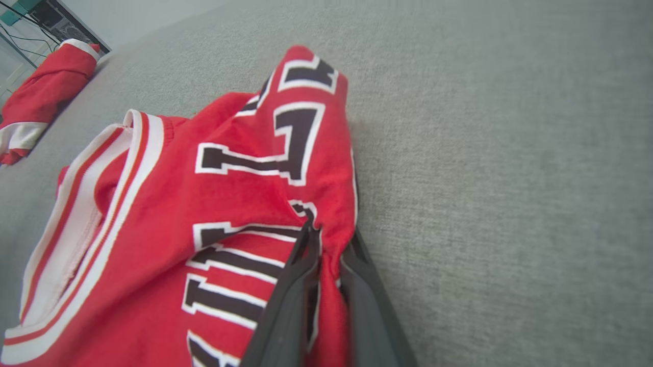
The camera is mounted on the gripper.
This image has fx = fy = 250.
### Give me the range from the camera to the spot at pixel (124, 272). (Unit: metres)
The depth is 0.099 metres.

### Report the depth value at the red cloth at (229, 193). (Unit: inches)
It's roughly 3.7 inches from the lens.

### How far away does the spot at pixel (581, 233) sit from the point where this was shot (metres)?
The depth is 0.076 metres.

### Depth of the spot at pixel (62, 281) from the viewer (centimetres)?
Roughly 13.2 centimetres.

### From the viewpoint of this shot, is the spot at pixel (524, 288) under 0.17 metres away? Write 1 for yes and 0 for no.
1

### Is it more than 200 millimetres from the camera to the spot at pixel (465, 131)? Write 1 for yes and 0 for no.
0

